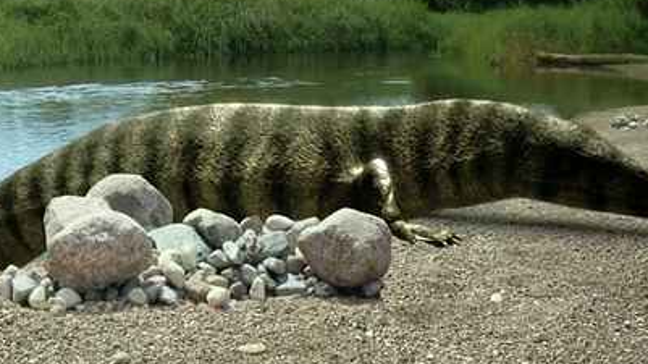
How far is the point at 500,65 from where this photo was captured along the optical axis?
16.1 m

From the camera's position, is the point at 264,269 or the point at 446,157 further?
the point at 446,157

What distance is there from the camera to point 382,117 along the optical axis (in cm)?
514

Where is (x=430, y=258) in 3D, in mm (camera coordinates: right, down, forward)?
(491, 351, 4044)

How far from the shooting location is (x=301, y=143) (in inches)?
199

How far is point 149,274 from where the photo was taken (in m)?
3.40

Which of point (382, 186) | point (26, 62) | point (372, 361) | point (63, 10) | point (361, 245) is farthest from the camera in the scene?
point (63, 10)

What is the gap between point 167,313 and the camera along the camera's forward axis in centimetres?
314

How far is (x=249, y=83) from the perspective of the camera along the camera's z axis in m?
10.8

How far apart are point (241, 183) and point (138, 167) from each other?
66 centimetres

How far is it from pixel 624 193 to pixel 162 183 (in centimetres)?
259

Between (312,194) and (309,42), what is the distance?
10379mm

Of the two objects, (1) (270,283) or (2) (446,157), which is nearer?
(1) (270,283)

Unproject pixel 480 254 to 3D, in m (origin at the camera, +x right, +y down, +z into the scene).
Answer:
(0.73, 0.34, 4.09)

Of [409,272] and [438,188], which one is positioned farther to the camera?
[438,188]

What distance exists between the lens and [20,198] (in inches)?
208

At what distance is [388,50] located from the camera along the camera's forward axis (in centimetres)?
1649

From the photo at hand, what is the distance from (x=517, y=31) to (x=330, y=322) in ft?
49.9

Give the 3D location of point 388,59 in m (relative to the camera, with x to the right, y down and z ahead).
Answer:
(1.17, -2.23, 15.72)

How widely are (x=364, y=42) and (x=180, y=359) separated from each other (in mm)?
12858

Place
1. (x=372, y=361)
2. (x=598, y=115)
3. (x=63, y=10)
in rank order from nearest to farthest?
(x=372, y=361) < (x=598, y=115) < (x=63, y=10)

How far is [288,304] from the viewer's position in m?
3.29

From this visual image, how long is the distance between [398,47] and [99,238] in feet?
46.3
